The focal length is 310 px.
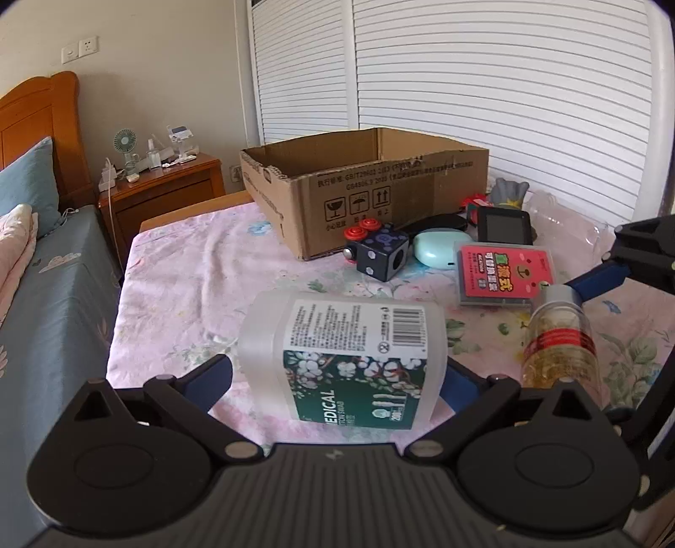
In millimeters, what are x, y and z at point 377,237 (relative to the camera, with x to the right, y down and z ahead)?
(36, -36, 252)

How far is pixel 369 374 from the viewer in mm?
115

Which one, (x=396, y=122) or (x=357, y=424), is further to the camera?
(x=396, y=122)

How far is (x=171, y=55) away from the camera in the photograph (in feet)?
3.320

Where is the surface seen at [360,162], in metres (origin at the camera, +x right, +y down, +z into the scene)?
(0.048, -0.211, 0.524)

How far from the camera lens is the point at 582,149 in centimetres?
39.2

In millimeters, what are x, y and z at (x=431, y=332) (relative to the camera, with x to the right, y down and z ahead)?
(38, 20, 117)

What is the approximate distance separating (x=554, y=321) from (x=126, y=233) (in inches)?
46.73

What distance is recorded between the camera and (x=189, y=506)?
0.039 meters

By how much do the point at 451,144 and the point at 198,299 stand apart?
0.360m

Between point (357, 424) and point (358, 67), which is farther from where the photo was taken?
point (358, 67)

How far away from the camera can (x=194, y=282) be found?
0.877ft

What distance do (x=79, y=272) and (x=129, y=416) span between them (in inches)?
26.49

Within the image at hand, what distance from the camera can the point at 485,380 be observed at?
10.2 centimetres

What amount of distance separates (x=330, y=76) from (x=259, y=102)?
0.633m

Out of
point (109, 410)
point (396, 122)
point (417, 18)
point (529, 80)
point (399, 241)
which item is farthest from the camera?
point (396, 122)

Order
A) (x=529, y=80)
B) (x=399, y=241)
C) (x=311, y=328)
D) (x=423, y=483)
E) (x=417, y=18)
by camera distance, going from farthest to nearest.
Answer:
(x=417, y=18), (x=529, y=80), (x=399, y=241), (x=311, y=328), (x=423, y=483)

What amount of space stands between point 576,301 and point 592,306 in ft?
0.284

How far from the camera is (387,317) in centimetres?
12.5

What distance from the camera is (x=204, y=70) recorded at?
1152 millimetres

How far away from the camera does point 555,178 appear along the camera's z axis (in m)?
0.464

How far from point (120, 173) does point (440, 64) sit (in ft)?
3.809
